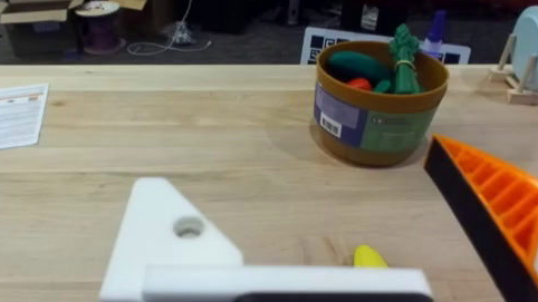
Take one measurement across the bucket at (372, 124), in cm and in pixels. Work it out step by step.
Real span ≈ 12.1 cm
Edges: (315, 98), (435, 110)
Span in pixels = √((435 - 315)² + (110 - 98)²) = 121 px
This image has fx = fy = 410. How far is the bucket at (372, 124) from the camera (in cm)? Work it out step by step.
Depth = focal length · real span / span in pixels = 410 · 12.1 / 121 = 41.0 cm
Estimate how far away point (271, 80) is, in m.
0.624
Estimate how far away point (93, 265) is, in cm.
34.4
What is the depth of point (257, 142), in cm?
49.2
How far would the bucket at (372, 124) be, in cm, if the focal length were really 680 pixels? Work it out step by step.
Depth = focal length · real span / span in pixels = 680 · 12.1 / 121 = 68.0 cm
